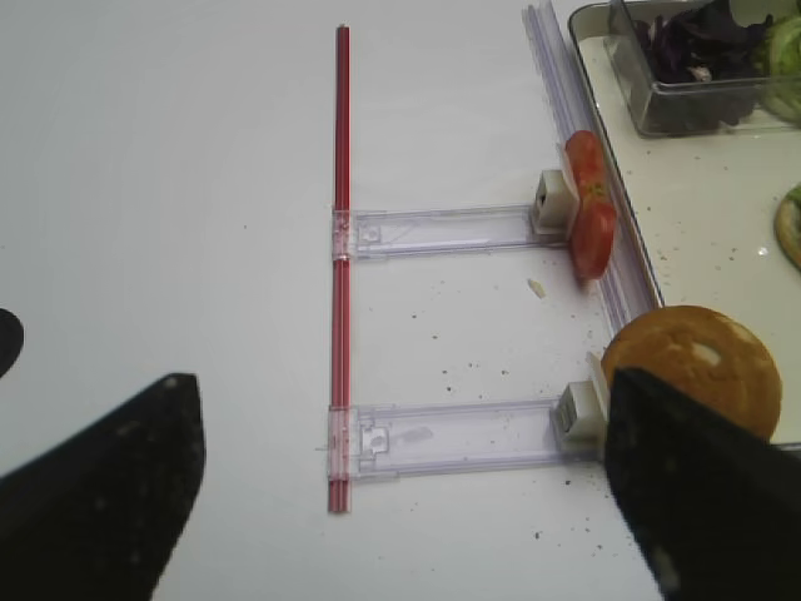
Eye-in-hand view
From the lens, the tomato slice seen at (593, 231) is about 0.351 m away.
